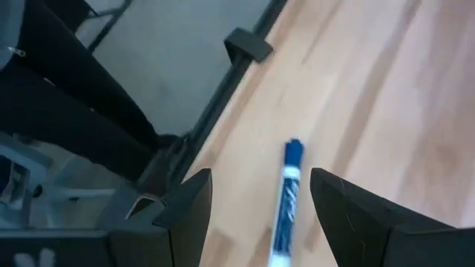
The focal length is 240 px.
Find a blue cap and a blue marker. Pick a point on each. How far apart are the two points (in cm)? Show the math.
Blue cap: at (294, 145), depth ≈ 22.9 cm
Blue marker: at (280, 243), depth ≈ 20.1 cm
Gap across the image ≈ 8.3 cm
Depth gap = 22.9 − 20.1 = 2.8 cm
Total distance = √(gap across the image² + depth gap²) = √(8.3² + 2.8²) = 8.8 cm
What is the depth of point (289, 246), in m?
0.20
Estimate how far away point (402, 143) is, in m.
0.22
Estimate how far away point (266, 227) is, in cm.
22.2
